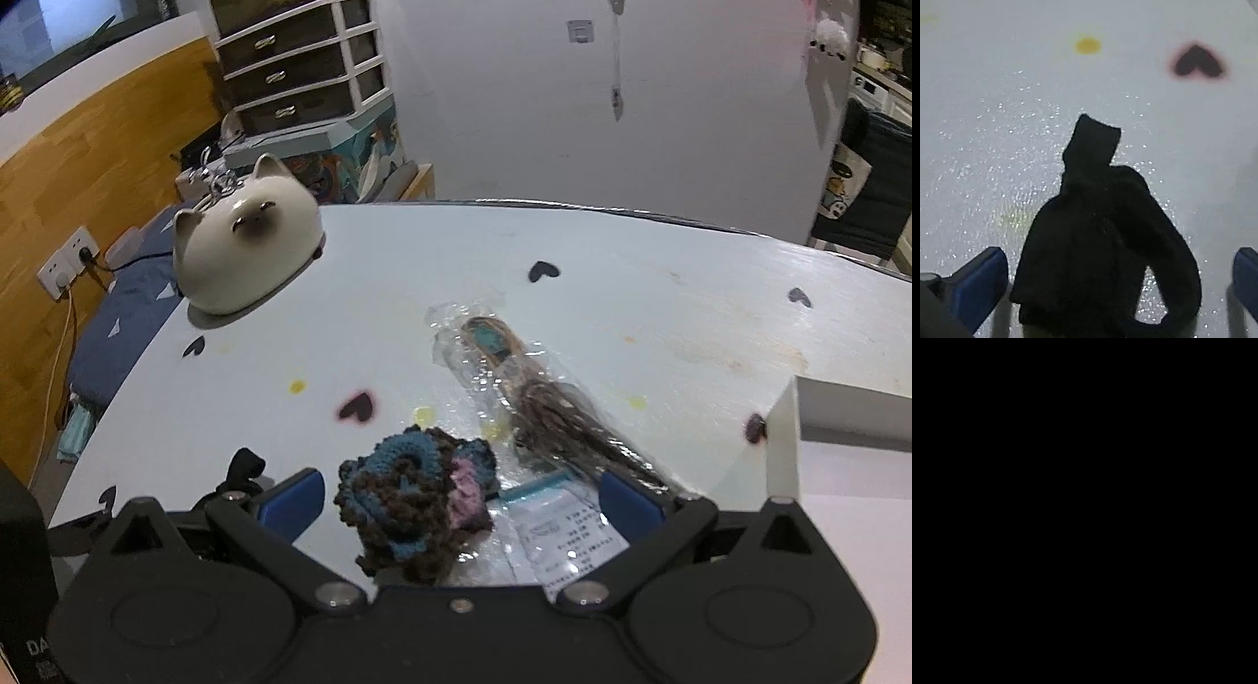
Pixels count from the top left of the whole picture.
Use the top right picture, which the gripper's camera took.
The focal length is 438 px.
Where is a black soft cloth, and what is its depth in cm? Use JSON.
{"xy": [1099, 254], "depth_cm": 13.9}
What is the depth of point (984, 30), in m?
0.25
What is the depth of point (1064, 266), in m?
0.14
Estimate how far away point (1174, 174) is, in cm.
19.6
